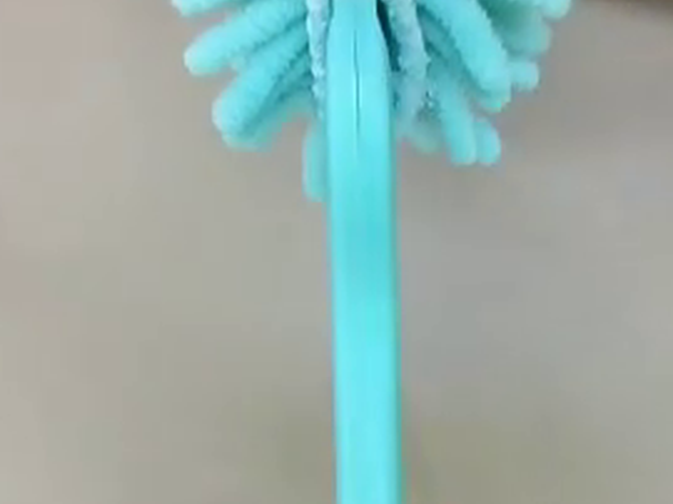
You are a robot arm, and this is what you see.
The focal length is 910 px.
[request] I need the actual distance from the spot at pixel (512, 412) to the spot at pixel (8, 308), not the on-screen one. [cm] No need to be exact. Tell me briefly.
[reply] Estimated: 27 cm.
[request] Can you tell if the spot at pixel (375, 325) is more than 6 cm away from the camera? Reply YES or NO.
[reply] YES
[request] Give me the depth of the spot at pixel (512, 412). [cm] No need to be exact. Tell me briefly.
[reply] 41 cm, roughly.
